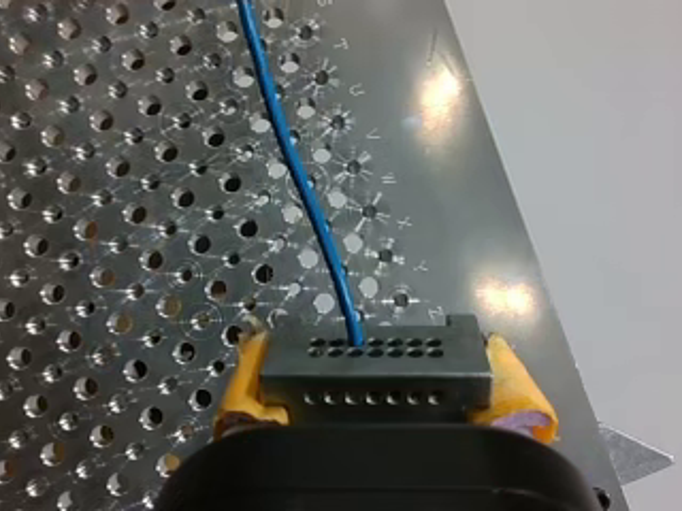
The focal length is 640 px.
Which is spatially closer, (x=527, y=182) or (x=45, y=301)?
(x=45, y=301)

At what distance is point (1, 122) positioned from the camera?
0.264 metres

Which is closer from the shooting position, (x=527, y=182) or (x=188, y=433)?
(x=188, y=433)

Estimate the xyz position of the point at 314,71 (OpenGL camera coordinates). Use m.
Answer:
(-0.011, 0.077, -0.273)

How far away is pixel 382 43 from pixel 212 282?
124 millimetres

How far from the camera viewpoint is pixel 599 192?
11.47 inches

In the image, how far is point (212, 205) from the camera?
10.46 inches

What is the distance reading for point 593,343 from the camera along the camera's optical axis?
0.937ft

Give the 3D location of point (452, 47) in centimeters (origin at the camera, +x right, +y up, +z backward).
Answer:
(4.8, 8.9, -27.8)

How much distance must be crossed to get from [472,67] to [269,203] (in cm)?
11.2

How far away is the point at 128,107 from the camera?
0.877ft

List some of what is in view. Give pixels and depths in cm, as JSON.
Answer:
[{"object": "black connector", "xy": [376, 377], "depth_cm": 10.0}]

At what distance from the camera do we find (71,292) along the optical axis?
0.260 metres

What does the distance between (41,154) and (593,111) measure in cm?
23.9

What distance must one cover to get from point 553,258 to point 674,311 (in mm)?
62

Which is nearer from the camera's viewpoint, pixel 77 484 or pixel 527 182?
pixel 77 484

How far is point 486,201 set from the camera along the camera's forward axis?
27.2cm

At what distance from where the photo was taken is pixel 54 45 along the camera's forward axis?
268 mm
